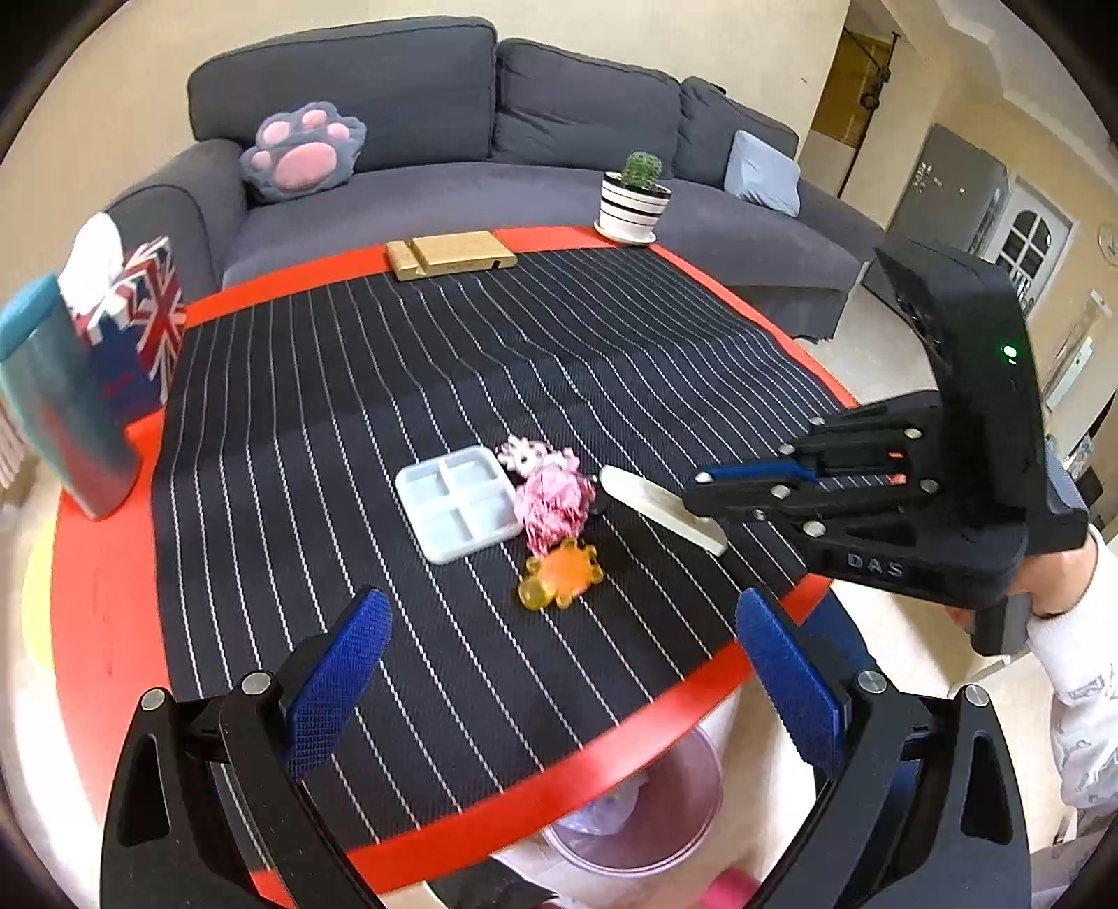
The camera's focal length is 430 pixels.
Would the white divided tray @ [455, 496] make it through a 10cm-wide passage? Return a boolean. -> True
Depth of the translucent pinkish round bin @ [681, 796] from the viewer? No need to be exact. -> 41cm.
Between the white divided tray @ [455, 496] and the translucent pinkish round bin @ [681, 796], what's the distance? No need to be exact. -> 48cm.
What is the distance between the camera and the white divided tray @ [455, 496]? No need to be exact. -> 22cm.
